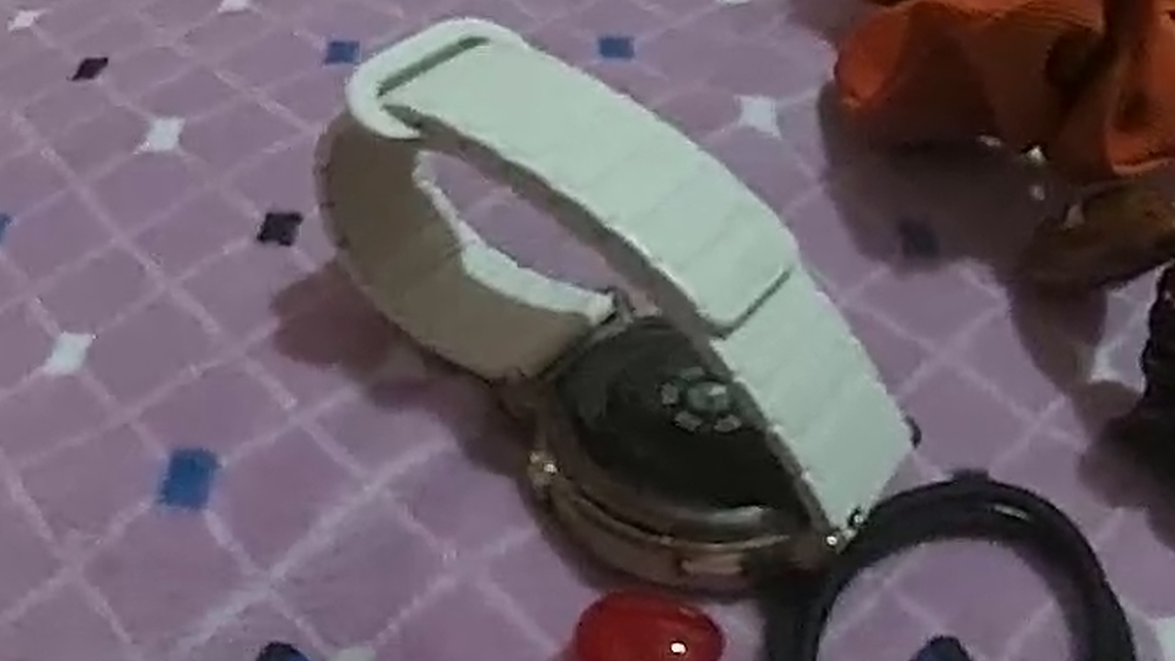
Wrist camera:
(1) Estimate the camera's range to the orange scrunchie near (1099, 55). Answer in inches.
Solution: 5.9 in
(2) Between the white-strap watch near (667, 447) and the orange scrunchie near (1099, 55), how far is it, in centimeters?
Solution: 9.0 cm
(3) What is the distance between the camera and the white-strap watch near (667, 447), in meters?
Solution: 0.131 m
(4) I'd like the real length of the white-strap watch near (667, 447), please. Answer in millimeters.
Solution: 81 mm
